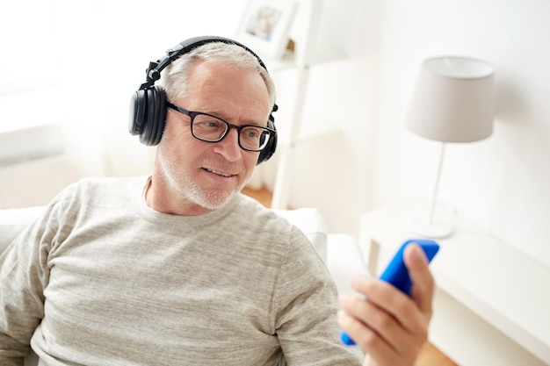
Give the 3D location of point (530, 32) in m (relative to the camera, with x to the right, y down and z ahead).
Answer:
(0.81, -0.48, 1.86)

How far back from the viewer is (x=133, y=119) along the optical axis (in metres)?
1.33

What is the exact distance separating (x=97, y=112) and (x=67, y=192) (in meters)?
1.09

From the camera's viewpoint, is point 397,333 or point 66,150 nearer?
point 397,333

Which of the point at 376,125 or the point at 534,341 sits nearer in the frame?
the point at 534,341

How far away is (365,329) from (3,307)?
1063 mm

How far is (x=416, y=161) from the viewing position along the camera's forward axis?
2393 millimetres

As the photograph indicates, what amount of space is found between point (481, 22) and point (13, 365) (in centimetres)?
177

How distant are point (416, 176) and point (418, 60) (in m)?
0.48

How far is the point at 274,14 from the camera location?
2443mm

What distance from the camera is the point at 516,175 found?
2025 millimetres

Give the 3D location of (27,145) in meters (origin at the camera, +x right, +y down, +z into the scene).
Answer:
(-1.03, -0.16, 2.43)

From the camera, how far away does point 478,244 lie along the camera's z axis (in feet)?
6.98

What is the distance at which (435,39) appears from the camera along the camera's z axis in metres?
2.19

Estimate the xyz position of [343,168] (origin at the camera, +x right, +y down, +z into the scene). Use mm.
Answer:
(338, -69, 2861)

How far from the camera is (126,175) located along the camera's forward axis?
109 inches

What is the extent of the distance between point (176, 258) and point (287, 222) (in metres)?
0.28

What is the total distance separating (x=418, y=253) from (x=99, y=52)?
82.5 inches

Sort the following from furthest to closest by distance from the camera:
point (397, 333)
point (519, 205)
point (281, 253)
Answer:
point (519, 205) > point (281, 253) > point (397, 333)

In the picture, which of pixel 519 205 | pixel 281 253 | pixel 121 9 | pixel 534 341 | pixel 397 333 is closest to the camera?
pixel 397 333

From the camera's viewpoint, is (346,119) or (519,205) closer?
(519,205)

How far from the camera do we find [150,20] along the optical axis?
2533mm

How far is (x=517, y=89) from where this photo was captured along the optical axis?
76.7 inches
